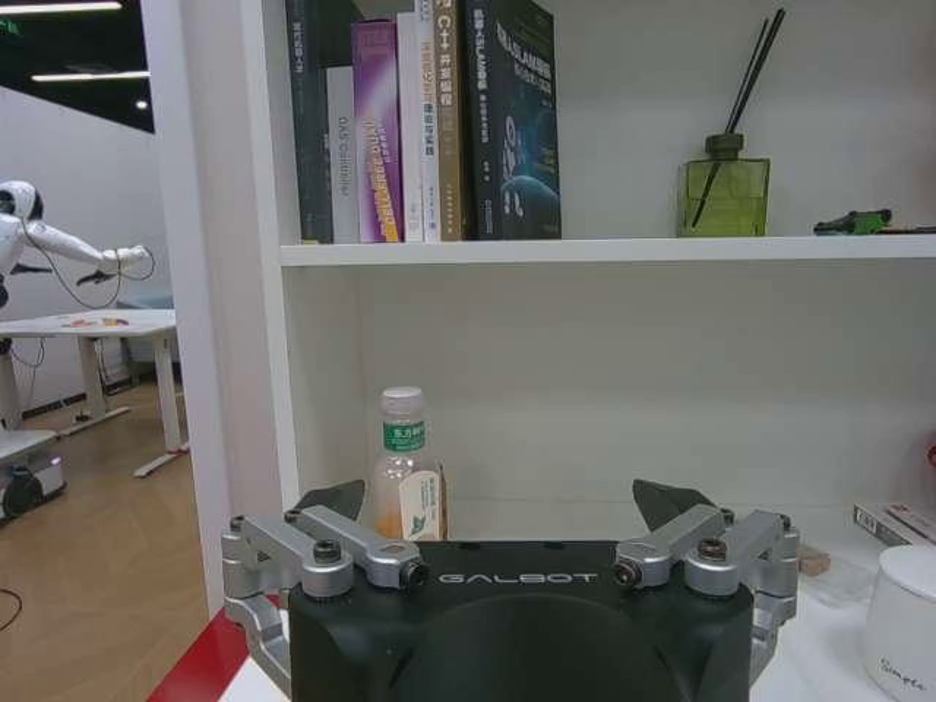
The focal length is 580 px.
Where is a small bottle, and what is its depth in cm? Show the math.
Pixel: (733, 208)
Edges: (680, 185), (768, 185)
Size in pixels = 768 - 680 = 88 px
True size ≈ 9.5 cm
Depth = focal length × true size / size in pixels = 580 × 9.5 / 88 = 62.6 cm
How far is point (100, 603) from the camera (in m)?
1.845
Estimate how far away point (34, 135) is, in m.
3.934
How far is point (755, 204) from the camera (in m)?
0.647
